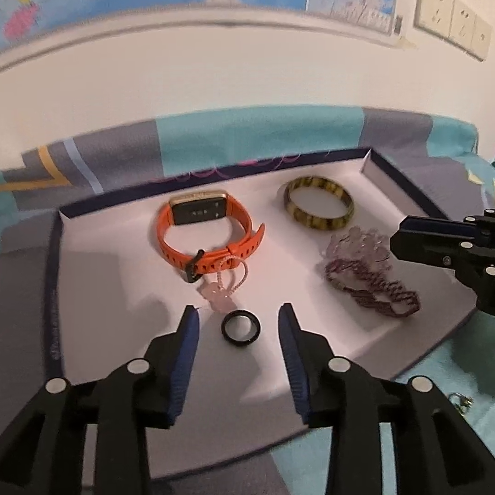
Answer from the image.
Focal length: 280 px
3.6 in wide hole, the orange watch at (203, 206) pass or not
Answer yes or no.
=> Yes
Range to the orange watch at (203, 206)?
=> Approx. 8.0 in
